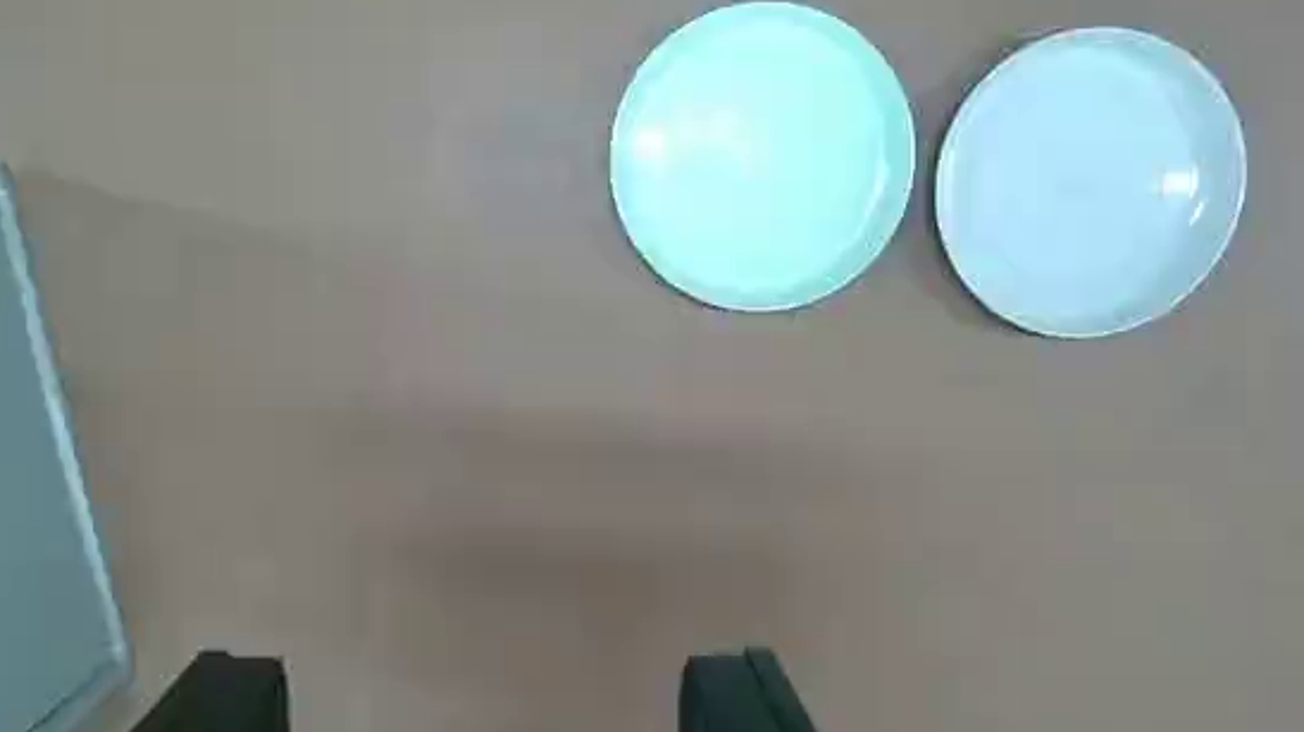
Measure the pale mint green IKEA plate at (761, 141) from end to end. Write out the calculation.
Real span ≈ 18.4 cm
Edge pixels: (762, 3), (762, 308)
Span in pixels = 308 - 3 = 305 px
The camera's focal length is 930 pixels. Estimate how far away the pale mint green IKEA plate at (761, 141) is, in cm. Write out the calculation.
Distance from the camera = focal length × real span / span in pixels = 930 × 18.4 / 305 = 56.1 cm
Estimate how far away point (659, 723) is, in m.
0.62
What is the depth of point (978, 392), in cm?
59.1
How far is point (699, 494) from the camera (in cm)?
60.3
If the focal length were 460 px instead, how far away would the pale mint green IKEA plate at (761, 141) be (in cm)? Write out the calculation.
Distance from the camera = focal length × real span / span in pixels = 460 × 18.4 / 305 = 27.8 cm
